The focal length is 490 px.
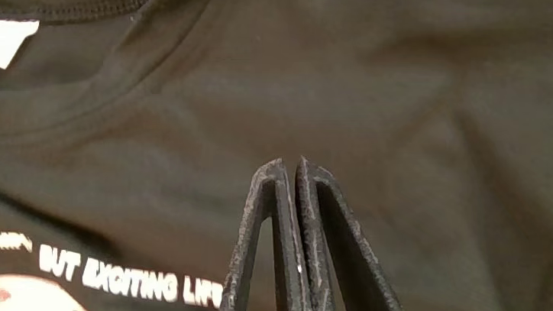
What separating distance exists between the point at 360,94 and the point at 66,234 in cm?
11.6

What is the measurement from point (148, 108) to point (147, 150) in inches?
0.60

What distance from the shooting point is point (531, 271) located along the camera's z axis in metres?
0.16

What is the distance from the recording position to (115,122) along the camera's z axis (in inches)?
6.97

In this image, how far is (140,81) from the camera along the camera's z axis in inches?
6.92

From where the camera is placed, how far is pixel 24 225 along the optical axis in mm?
174

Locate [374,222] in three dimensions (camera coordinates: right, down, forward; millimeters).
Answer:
(33, 23, 168)

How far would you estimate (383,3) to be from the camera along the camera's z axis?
0.575ft

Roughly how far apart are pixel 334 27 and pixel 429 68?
0.04 meters

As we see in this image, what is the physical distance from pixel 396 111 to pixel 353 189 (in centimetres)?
3.0

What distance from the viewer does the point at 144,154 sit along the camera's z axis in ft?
0.57

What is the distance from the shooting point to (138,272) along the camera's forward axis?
17.6 cm

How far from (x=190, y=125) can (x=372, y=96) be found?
0.209ft

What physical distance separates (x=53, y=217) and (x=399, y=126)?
0.414ft

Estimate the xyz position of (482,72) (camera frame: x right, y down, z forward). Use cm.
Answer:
(6.8, -2.8, 16.8)

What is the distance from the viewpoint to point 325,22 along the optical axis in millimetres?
176

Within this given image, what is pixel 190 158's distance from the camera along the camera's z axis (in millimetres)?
173

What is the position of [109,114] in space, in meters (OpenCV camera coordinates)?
(-0.061, -0.015, 0.177)
